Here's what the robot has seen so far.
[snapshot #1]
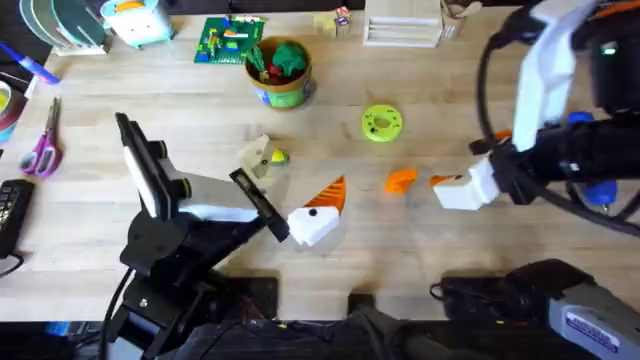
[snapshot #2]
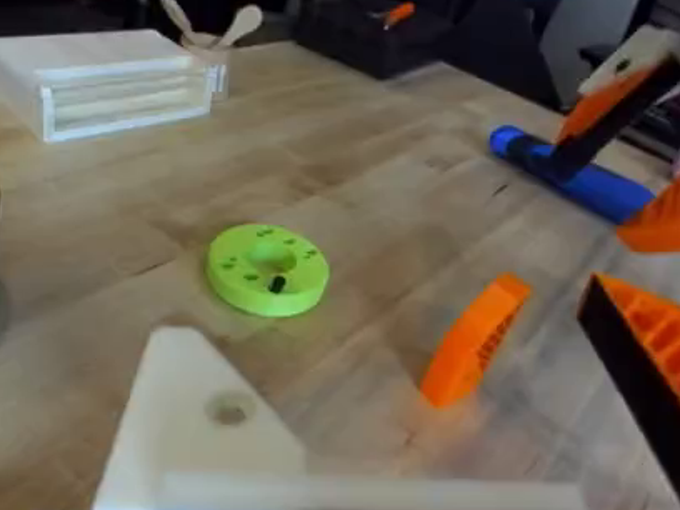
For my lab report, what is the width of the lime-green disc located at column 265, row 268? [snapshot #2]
9.1 cm.

